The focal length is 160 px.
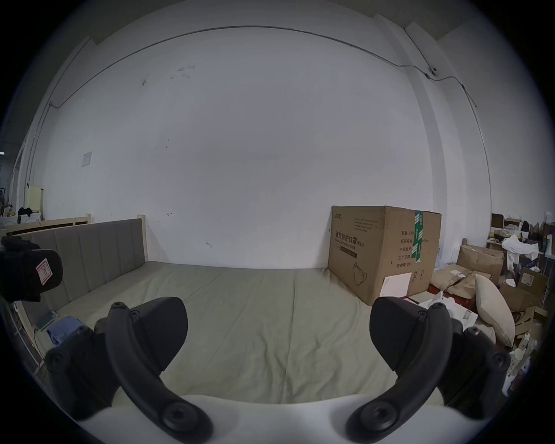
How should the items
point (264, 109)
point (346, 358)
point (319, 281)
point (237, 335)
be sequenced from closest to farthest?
point (346, 358), point (237, 335), point (319, 281), point (264, 109)

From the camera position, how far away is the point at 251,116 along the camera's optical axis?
3.590 feet

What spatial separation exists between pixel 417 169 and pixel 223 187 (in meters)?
1.921

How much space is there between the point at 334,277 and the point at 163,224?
133.5 centimetres

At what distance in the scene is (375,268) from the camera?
0.671m

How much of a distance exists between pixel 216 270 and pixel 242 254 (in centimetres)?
22.0

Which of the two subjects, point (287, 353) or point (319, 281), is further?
point (319, 281)

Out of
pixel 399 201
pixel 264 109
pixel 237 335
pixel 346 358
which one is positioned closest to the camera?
pixel 346 358

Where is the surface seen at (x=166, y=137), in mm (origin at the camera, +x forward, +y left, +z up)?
(1030, 904, 692)

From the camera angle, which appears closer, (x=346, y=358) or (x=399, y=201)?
(x=346, y=358)

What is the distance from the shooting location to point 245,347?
420 millimetres

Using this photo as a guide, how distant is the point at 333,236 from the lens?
1.187 metres

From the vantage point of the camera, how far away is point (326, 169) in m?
1.188

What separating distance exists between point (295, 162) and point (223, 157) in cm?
53.3

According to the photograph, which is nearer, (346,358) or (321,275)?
(346,358)

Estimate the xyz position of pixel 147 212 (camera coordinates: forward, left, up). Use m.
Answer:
(1.066, 1.054, 0.079)

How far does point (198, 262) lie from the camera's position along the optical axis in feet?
3.762

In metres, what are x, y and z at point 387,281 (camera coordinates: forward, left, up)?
(0.656, -0.541, -0.293)

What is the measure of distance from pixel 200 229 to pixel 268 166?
0.681 metres

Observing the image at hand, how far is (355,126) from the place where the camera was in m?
1.177

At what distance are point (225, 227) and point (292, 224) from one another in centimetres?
48.5

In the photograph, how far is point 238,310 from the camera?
0.638 metres

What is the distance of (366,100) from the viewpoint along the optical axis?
1.159 m
